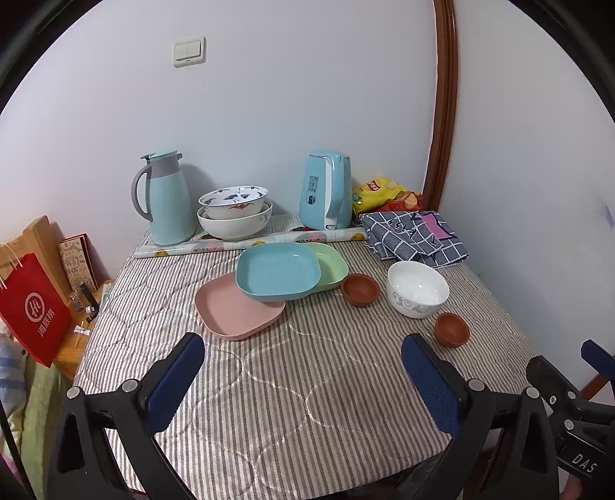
A vertical line starts at the photo's centre and slides sideways. To reach a side edge without ever crossing the light blue thermos jug @ (169, 215), which way should it slide, left or right?
right
Is the light blue thermos jug @ (169, 215)'s center x pixel coordinate less than the blue kettle @ (325, 207)'s?
yes
